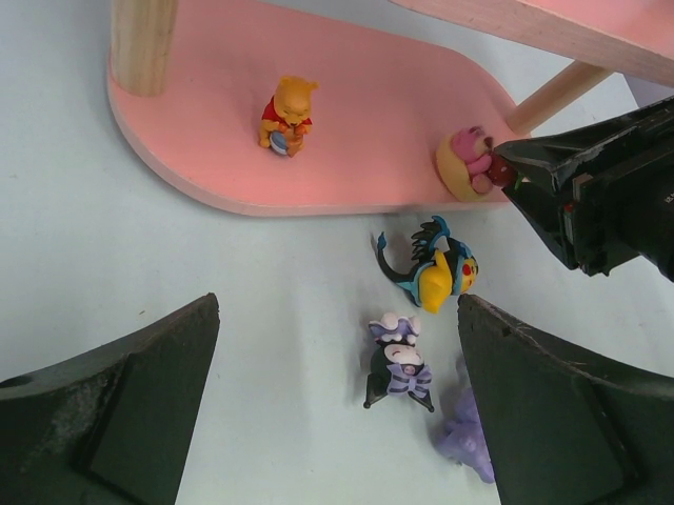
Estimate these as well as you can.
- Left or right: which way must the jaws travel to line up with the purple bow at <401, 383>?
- I'd say right.
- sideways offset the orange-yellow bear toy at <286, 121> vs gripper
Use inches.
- That's 1.2 inches left.
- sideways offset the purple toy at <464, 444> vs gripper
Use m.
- 0.081 meters right or so.
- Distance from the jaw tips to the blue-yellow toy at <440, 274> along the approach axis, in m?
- The blue-yellow toy at <440, 274> is 0.098 meters ahead.
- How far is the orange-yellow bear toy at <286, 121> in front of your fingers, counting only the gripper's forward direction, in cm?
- 14.1 centimeters in the pointing direction.
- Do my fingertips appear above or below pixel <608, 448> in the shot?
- The fingertips appear above pixel <608, 448> in the shot.
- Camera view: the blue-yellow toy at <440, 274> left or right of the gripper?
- Right, judging by the image.
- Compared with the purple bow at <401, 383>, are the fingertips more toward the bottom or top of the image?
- The fingertips are nearer the top of the image than the purple bow at <401, 383>.
